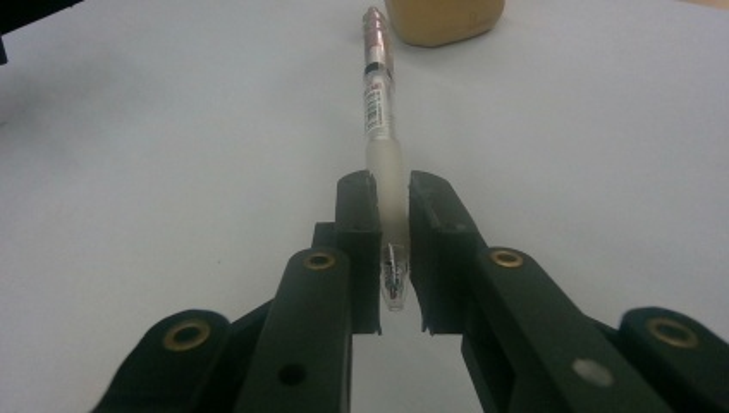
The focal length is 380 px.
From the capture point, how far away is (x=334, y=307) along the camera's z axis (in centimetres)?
6.2

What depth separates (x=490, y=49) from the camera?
252 mm

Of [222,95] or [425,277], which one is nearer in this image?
[425,277]

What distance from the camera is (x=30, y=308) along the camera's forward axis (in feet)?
0.557

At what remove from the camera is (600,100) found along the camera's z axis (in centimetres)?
21.1

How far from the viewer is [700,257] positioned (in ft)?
0.496

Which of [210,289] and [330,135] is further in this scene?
[330,135]

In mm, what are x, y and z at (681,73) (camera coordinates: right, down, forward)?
(184, -77, 215)

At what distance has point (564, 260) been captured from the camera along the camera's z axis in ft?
0.514

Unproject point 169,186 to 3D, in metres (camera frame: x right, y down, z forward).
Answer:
(-0.108, -0.011, 0.208)

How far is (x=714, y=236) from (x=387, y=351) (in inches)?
5.72

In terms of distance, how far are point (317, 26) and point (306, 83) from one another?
0.076 meters

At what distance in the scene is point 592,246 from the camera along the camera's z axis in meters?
0.159

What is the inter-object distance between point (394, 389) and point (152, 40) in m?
0.337

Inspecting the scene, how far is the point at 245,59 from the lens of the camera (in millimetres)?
282

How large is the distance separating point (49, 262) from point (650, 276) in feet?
0.900

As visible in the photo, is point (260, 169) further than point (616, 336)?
Yes
